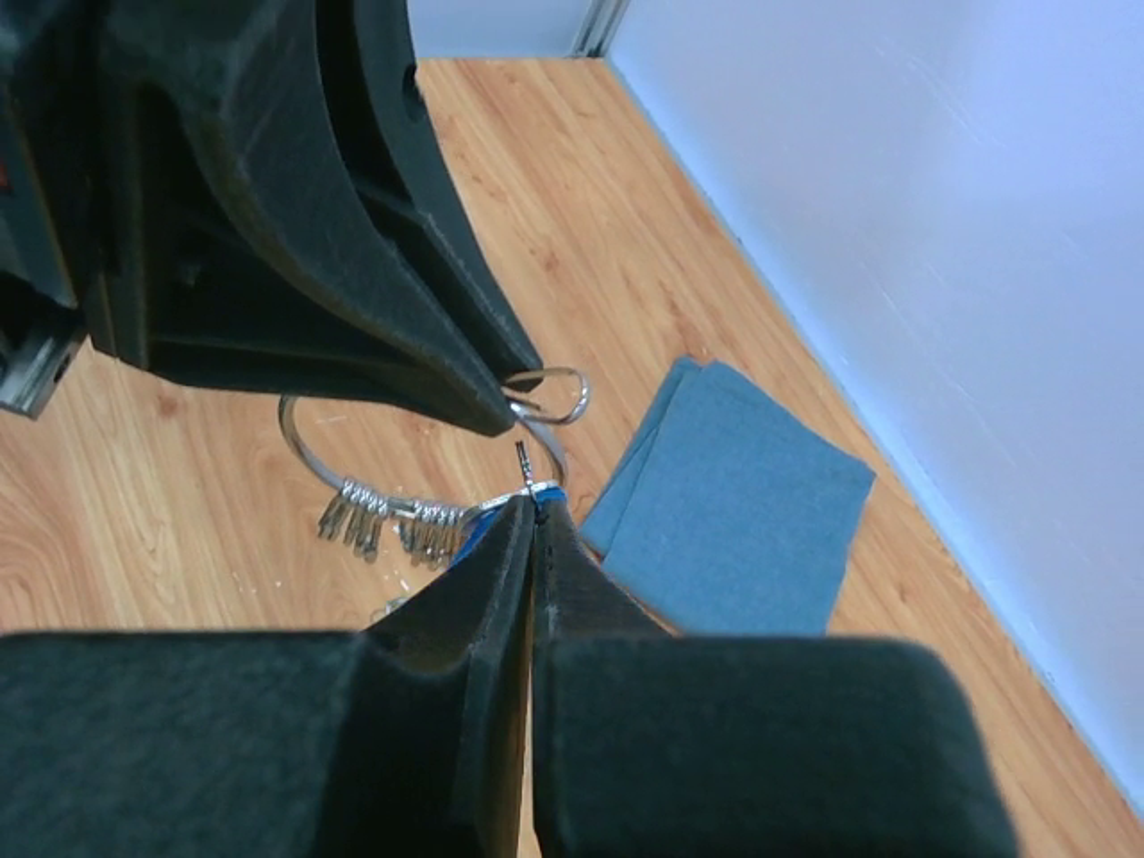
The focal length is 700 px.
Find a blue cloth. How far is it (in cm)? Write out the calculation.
Location: (737, 526)
Endpoints: (629, 455), (842, 577)
Span in pixels = √((842 - 629)² + (577 - 455)²) = 245 px
Real span ≈ 20.6 cm
Distance = focal length × real span / span in pixels = 700 × 20.6 / 245 = 58.9 cm
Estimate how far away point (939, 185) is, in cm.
62.2
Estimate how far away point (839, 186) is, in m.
0.700
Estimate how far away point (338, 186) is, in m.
0.093
